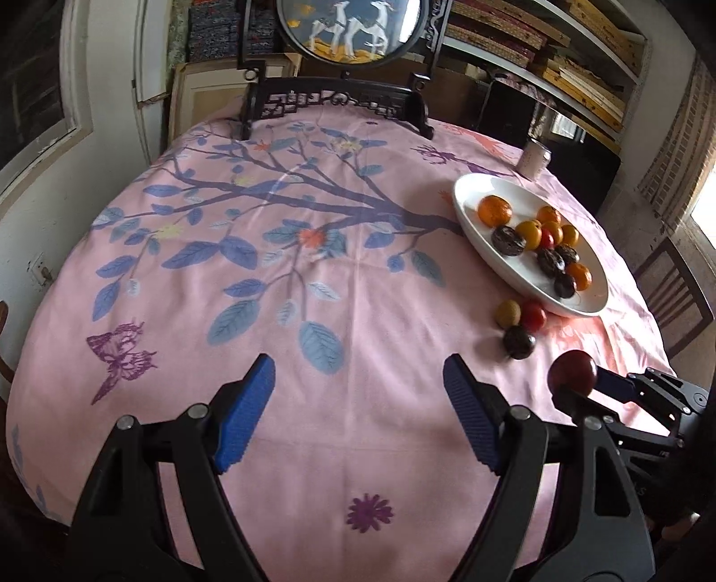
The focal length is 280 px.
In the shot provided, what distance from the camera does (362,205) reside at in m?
0.295

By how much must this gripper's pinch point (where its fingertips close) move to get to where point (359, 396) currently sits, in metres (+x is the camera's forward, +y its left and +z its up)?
(0.032, -0.001, -0.036)

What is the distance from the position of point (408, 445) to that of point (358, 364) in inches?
2.49

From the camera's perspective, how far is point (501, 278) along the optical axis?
10.38 inches

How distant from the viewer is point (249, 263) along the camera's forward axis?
21.6cm

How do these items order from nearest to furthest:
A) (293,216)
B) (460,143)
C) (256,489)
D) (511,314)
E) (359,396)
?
(256,489)
(359,396)
(511,314)
(293,216)
(460,143)

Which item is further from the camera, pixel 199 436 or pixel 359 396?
pixel 359 396

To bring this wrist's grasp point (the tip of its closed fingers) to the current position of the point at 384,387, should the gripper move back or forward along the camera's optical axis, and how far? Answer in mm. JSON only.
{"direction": "forward", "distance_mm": 40}

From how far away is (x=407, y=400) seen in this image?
16.6 centimetres

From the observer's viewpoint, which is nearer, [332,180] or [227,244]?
[227,244]

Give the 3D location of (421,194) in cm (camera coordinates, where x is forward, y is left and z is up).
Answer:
(33.0, -8.1, 11.3)

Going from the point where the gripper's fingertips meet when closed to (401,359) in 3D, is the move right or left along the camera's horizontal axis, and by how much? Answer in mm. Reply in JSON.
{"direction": "right", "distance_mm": 31}

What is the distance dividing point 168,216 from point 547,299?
15.21 inches

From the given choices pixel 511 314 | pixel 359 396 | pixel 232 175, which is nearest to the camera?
pixel 359 396

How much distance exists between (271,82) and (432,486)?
57.8 centimetres

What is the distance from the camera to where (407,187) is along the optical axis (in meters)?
0.337

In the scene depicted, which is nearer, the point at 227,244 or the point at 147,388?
the point at 147,388

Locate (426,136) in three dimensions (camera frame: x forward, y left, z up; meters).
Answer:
(0.519, -0.146, 0.316)

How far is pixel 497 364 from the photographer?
0.197 metres

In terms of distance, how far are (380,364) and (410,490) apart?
8.8cm

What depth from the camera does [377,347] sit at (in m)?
0.189

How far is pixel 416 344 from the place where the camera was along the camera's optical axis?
196 mm

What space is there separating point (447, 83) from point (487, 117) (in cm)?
23.4

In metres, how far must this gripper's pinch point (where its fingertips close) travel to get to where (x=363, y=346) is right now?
0.057

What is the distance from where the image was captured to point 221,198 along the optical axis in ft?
0.887

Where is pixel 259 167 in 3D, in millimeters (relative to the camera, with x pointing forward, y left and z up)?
(324, 129, 153)

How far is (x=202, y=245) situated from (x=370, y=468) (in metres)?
0.223
